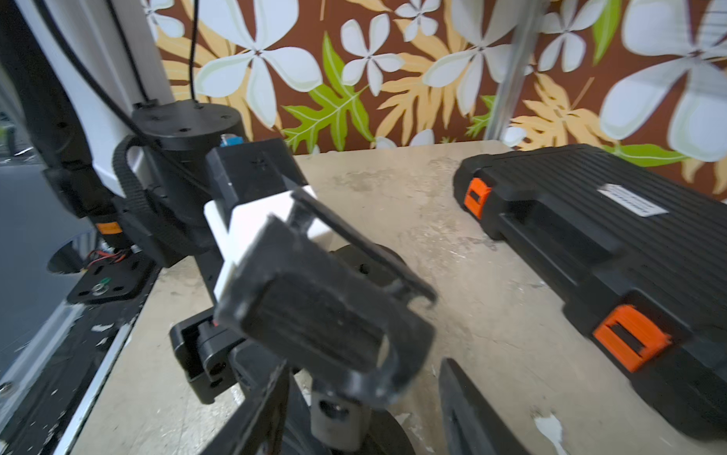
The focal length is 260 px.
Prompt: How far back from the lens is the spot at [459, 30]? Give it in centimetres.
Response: That's 58.7 cm.

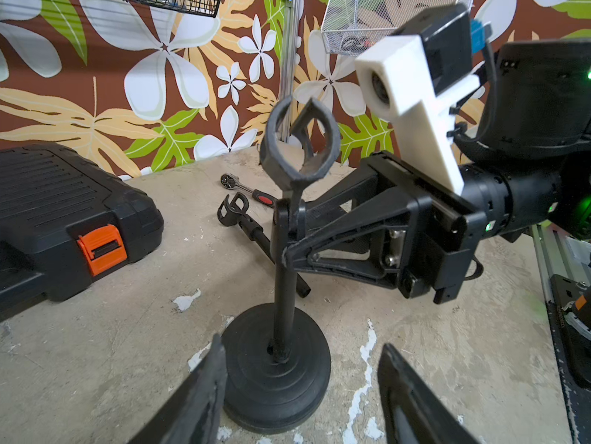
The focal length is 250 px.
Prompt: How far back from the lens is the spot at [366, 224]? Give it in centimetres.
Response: That's 14.4 cm.

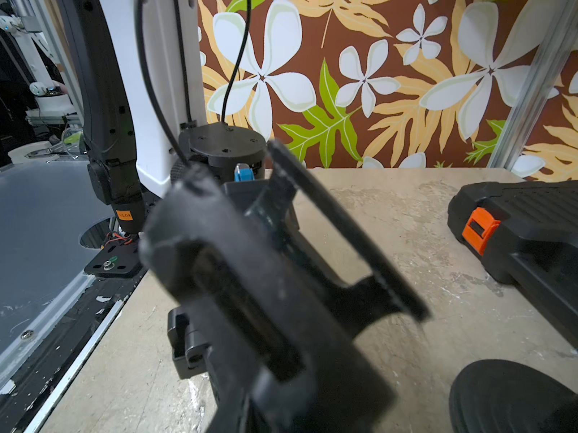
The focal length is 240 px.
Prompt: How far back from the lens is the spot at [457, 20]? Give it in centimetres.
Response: That's 49.9 cm.

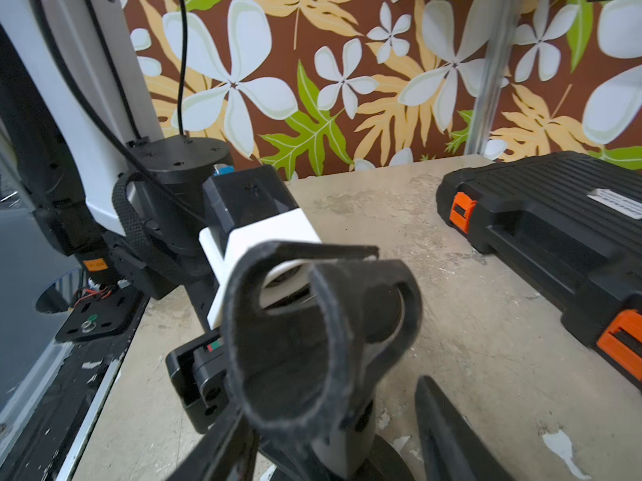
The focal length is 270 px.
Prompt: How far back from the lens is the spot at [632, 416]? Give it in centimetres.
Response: That's 20.9 cm.

